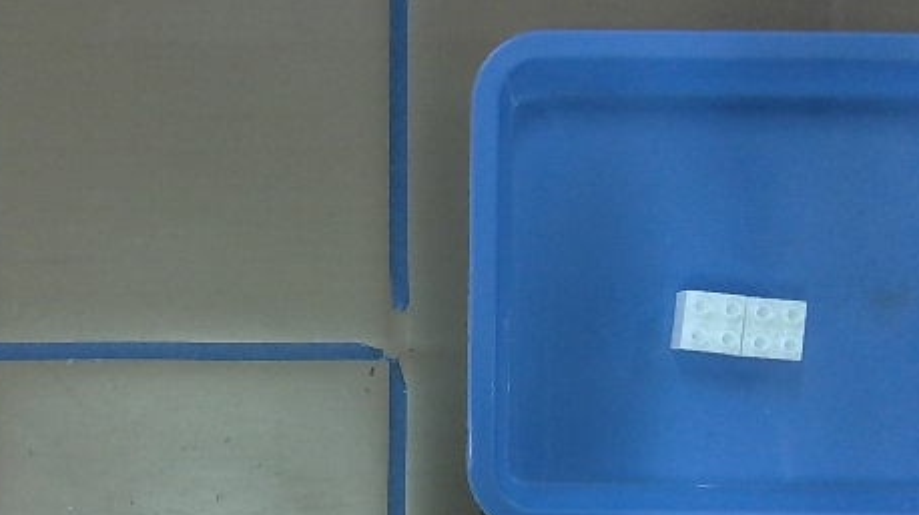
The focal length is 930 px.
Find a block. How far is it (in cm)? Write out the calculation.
Position in the image: (705, 319)
Edges: (675, 318), (743, 327)
Size in the image = √((743 - 675)² + (327 - 318)²) = 69 px
Real size ≈ 3.6 cm
Distance = focal length × real size / size in the image = 930 × 3.6 / 69 = 48.5 cm
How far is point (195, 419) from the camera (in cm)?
53.1
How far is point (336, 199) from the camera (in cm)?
52.3
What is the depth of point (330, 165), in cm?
52.2
